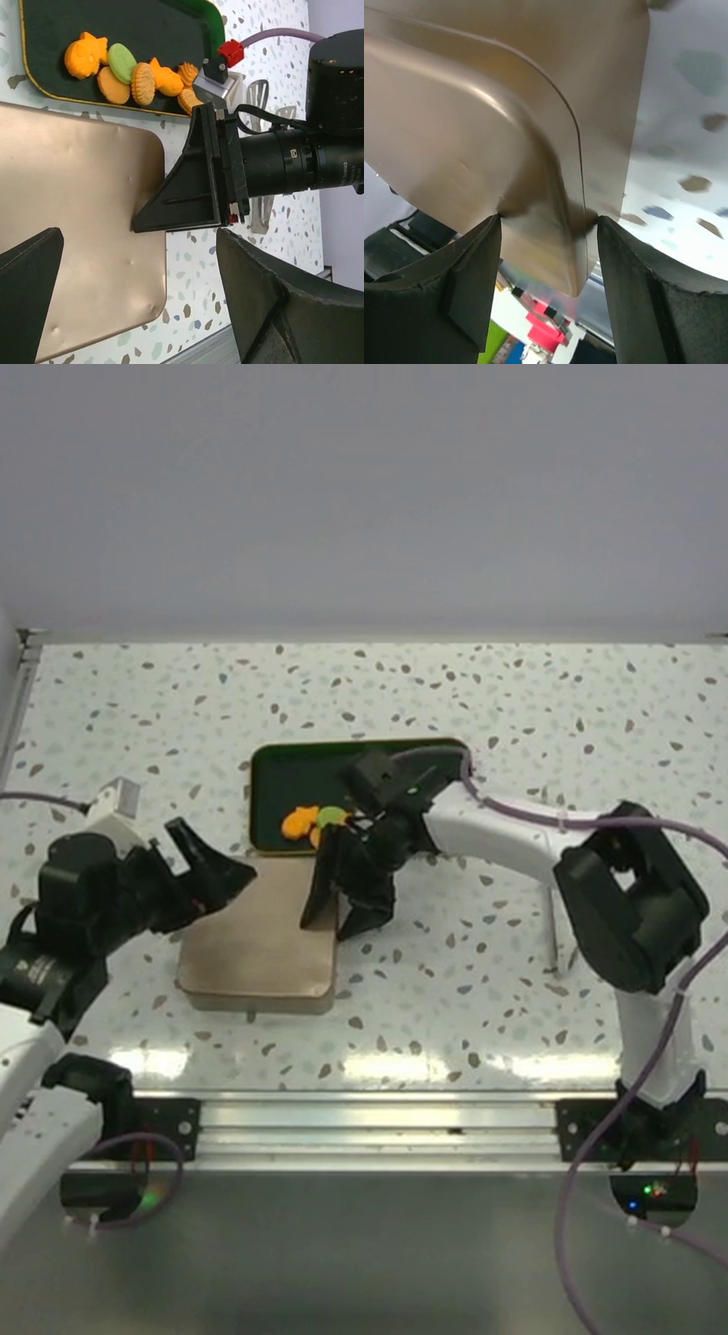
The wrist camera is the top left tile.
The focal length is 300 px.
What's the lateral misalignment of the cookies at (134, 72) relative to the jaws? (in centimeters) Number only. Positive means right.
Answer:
-1.2
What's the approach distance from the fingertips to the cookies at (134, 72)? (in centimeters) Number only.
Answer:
23.3
